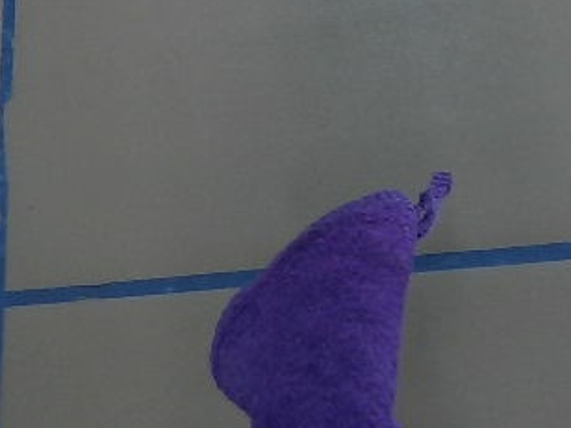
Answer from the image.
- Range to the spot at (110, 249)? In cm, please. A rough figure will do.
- Roughly 54 centimeters from the viewpoint.
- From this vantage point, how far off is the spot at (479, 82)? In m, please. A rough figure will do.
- Roughly 0.51 meters.
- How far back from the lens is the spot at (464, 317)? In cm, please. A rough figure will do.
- 49 centimeters.
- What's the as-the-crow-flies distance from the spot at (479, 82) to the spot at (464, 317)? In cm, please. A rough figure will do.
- Approximately 14 centimeters.
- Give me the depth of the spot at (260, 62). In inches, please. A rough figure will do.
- I'd say 21 inches.
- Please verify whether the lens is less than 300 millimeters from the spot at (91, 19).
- No.
